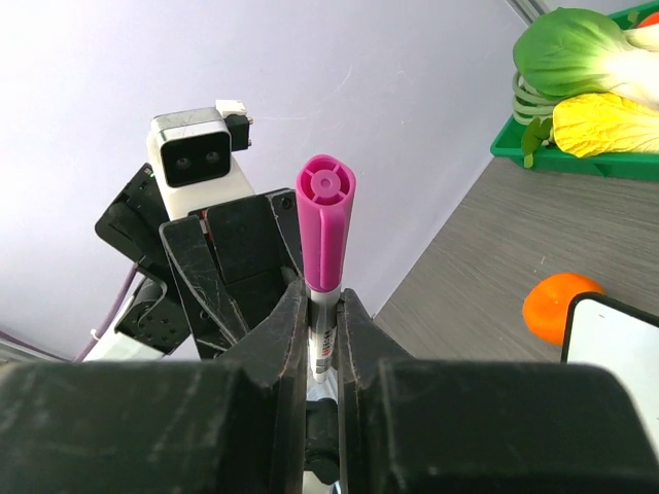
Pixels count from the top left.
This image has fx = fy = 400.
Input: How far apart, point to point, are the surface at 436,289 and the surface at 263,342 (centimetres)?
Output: 61.9 centimetres
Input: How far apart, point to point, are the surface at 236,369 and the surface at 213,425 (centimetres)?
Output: 0.6 centimetres
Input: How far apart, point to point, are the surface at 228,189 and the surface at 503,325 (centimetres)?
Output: 42.3 centimetres
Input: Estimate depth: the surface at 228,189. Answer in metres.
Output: 0.267 metres
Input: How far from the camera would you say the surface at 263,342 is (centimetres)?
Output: 9.0 centimetres
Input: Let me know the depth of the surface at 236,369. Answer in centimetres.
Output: 4.0 centimetres
